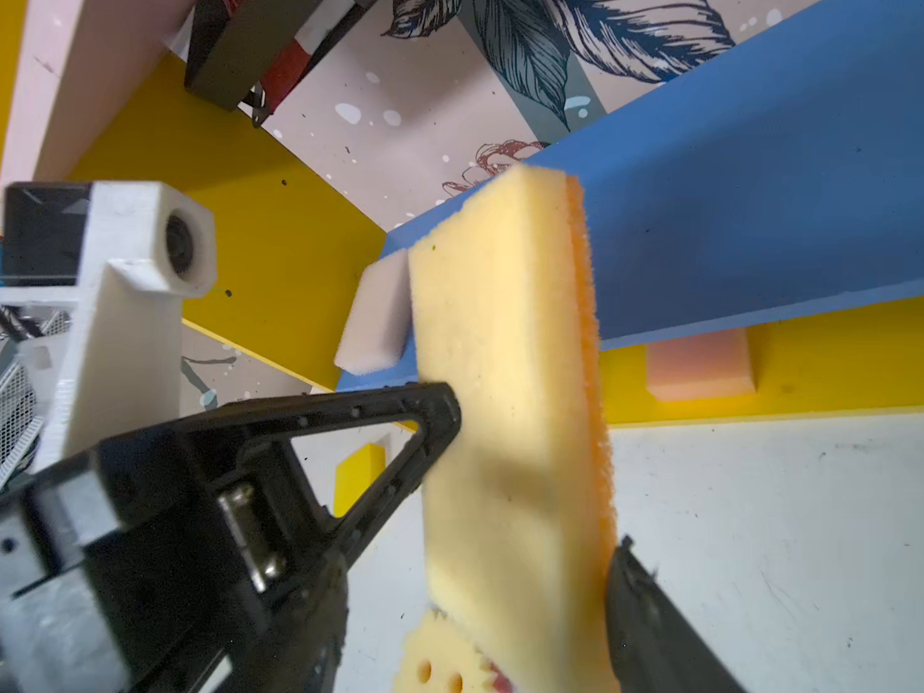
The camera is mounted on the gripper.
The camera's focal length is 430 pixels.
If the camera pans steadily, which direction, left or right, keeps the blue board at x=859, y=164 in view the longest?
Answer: right
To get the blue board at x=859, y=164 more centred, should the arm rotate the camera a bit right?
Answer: yes
